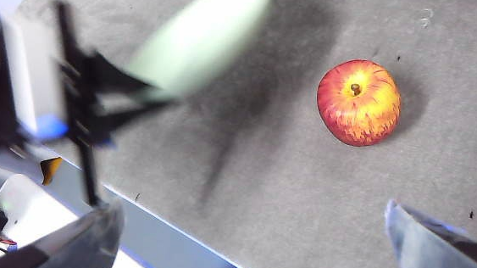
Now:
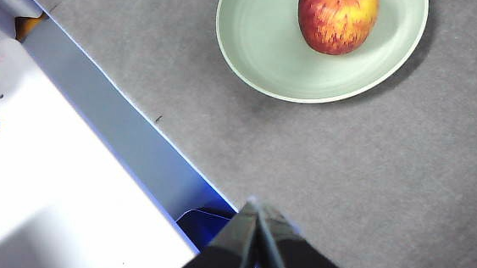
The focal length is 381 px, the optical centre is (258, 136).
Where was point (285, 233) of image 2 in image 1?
on the gripper
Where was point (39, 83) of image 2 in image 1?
[42, 201]
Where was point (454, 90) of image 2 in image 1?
hidden
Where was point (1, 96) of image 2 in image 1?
[15, 222]
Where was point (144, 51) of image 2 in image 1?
[117, 147]
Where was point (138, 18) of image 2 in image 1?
hidden
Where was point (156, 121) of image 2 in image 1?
[136, 200]
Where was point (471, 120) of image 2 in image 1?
hidden
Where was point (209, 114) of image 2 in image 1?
[176, 179]
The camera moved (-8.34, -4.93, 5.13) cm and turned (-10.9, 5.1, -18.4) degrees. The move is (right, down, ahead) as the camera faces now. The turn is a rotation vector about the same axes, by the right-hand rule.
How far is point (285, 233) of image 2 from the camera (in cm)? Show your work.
Same point in image 1: it moves with the camera, so can't triangulate
Depth: about 10.5 cm
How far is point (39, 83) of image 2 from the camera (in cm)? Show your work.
Same point in image 1: (42, 201)
Lens distortion: small
Without the rotation = (42, 201) rotated by (10.9, -5.1, 18.4) degrees = (-4, 49)
Disparity in x = -4 - 39 = -43 px
Pixels from centre = -4 - 258 = -262 px
Depth = (focal length * move right - pixels from centre * move ahead) / disparity = (381 * (-8.34) - (-262) * 5.13) / (-43) = (-3177.54 - (-1344.06)) / (-43) = -1833.48 / (-43) = 42.6 cm
